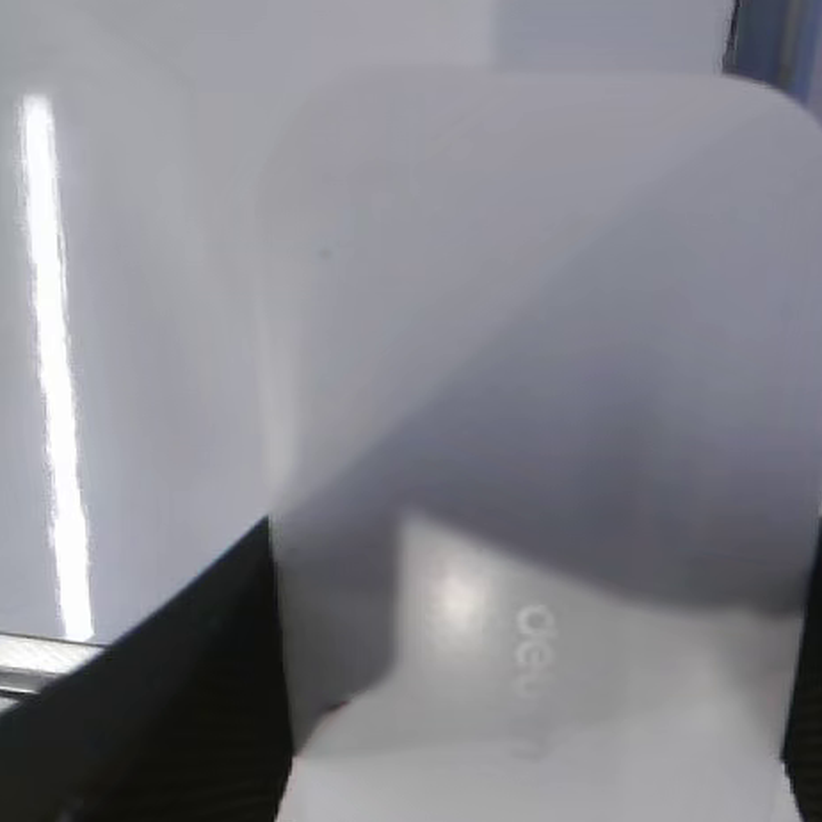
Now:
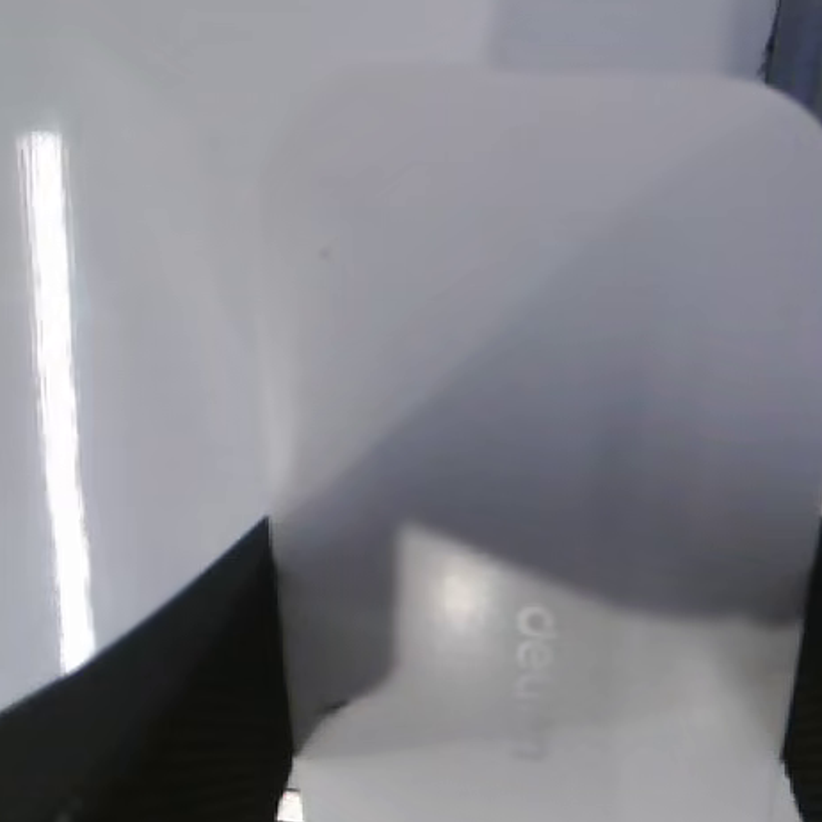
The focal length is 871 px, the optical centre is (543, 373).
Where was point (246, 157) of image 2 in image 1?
[215, 9]
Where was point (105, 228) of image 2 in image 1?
[73, 88]
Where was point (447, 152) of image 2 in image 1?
out of view
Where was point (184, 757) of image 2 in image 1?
on the gripper
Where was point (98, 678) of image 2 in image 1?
on the gripper
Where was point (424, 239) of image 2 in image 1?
out of view
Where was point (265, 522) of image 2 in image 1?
on the gripper
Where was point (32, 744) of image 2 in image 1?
on the gripper
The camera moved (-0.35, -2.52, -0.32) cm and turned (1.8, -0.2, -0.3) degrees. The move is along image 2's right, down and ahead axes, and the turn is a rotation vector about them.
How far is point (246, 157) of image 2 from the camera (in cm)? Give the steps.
Match in image 1: (215, 9)
Lens distortion: small
With the camera's turn undone = (215, 9) rotated by (-1.8, 0.2, 0.3) degrees = (224, 40)
Disparity in y = 40 − 157 = -117 px
Pixels from centre = 40 − 373 = -333 px
Depth = (focal length × move down − pixels from centre × move ahead) ÷ disparity = (871 × (-2.52) − (-333) × (-0.32)) ÷ (-117) = (-2194.92 − 106.56) ÷ (-117) = -2301.48 ÷ (-117) = 19.7 cm
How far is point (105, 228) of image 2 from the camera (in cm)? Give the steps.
Match in image 1: (73, 88)
Lens distortion: small
With the camera's turn undone = (73, 88) rotated by (-1.8, 0.2, 0.3) degrees = (83, 116)
Disparity in y = 116 − 228 = -112 px
Pixels from centre = 116 − 373 = -257 px
Depth = (focal length × move down − pixels from centre × move ahead) ÷ disparity = (871 × (-2.52) − (-257) × (-0.32)) ÷ (-112) = (-2194.92 − 82.24) ÷ (-112) = -2277.16 ÷ (-112) = 20.3 cm
